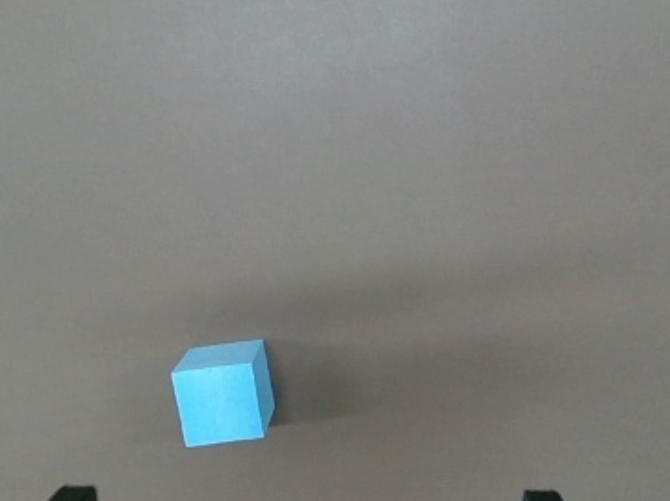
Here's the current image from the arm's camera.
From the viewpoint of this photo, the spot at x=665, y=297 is 57.1 cm away.
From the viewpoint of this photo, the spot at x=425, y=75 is 54.1 cm away.
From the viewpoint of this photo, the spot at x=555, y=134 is 54.6 cm away.
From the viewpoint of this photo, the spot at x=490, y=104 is 54.4 cm away.
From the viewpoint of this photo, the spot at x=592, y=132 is 54.5 cm away.
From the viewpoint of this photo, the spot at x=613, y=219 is 55.9 cm away.
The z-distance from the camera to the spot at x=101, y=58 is 54.9 cm.
